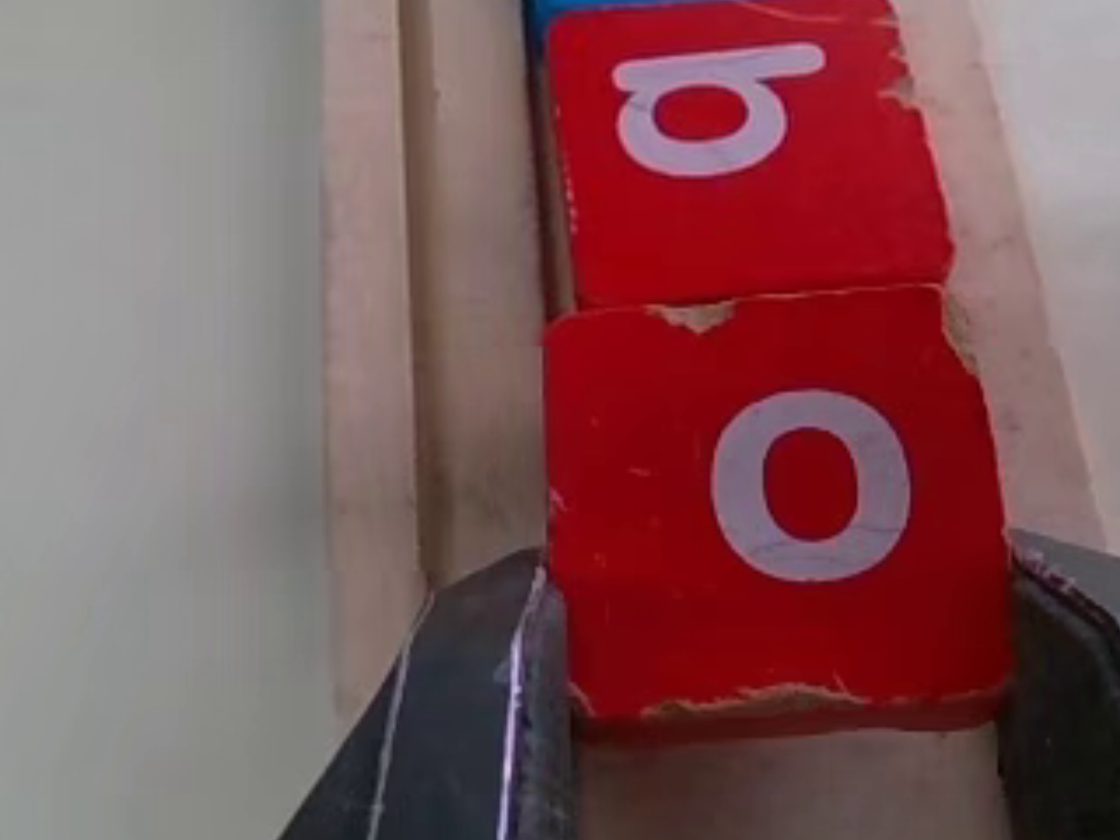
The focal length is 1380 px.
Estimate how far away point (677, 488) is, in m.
0.092
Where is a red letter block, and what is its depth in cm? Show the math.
Position in the image: (782, 558)
Opposite edges: (549, 521), (1004, 504)
Size in pixels = √((1004 − 549)² + (521 − 504)²) = 455 px
Actual size ≈ 3.0 cm
Distance from the camera = focal length × actual size / size in pixels = 1380 × 3.0 / 455 = 9.1 cm
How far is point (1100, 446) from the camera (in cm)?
11.6
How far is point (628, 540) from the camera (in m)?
0.091
